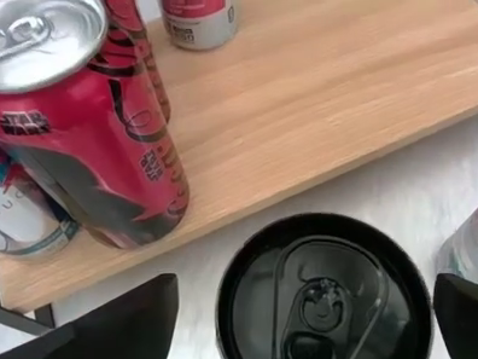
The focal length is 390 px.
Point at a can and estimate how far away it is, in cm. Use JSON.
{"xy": [199, 19], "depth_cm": 27.3}
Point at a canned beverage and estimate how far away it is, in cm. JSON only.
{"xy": [47, 64], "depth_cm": 12.5}
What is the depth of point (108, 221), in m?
0.187
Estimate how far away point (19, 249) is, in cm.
21.0
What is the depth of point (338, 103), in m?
0.272
